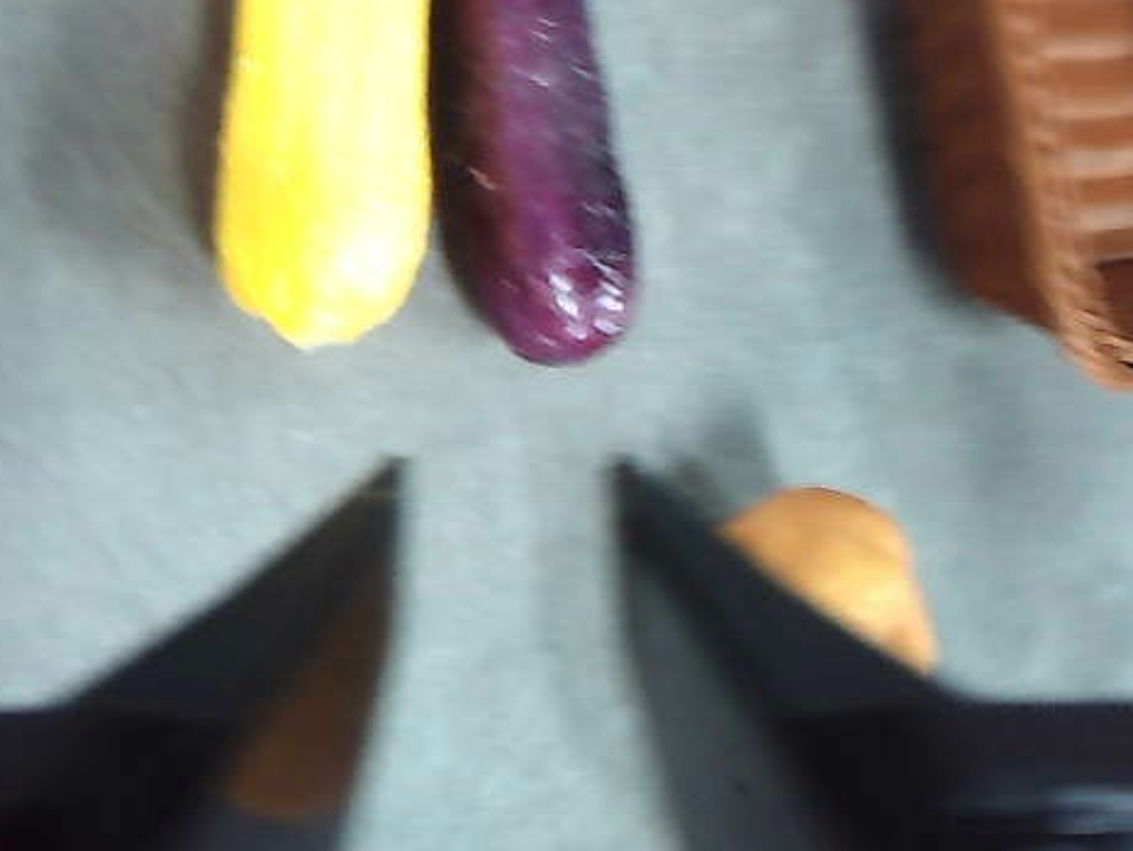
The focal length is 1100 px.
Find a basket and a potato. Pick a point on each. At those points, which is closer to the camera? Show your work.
Basket: at (1075, 3), depth ~ 43.4 cm
Potato: at (836, 569), depth ~ 25.5 cm
Compare the depths: 25.5 < 43.4
Closer to the camera: potato
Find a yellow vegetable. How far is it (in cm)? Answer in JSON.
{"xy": [325, 37], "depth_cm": 21.3}
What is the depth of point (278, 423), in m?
0.235
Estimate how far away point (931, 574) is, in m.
0.350
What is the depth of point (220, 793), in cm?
7.0
